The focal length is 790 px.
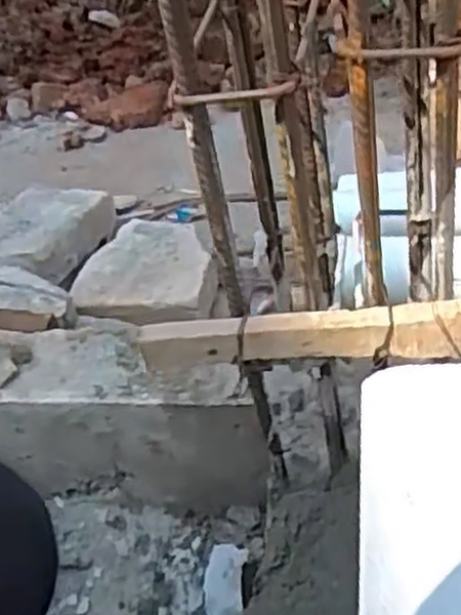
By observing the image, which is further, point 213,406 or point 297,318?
point 213,406

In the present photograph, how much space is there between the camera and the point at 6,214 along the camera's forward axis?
133.7cm

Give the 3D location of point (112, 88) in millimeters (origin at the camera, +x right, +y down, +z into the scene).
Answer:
(-299, -555, 1993)

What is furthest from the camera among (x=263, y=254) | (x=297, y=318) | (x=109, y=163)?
(x=109, y=163)

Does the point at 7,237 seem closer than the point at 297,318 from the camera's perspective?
No

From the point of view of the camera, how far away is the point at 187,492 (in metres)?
0.832

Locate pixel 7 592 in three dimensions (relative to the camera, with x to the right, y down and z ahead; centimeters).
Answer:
(-10.5, 13.5, 41.6)

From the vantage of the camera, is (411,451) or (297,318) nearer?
(411,451)

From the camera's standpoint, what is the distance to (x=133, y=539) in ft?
2.756

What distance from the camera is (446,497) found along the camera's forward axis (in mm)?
440

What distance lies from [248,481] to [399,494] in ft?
1.227

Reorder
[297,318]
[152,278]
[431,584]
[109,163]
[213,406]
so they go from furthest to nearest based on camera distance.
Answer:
1. [109,163]
2. [152,278]
3. [213,406]
4. [297,318]
5. [431,584]

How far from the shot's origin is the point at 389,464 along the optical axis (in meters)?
0.462

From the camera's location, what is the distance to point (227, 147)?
1737 mm

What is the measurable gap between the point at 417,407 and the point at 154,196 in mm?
1139

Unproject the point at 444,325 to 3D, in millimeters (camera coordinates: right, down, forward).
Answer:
(135, 11, 496)

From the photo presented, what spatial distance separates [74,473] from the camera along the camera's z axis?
0.841 m

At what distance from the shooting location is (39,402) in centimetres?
79.3

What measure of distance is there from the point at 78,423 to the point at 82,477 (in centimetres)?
7.6

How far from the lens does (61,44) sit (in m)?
2.048

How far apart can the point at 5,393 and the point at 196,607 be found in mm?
270

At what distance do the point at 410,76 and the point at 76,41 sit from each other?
1.690 meters

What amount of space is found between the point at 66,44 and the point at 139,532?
1.548 meters
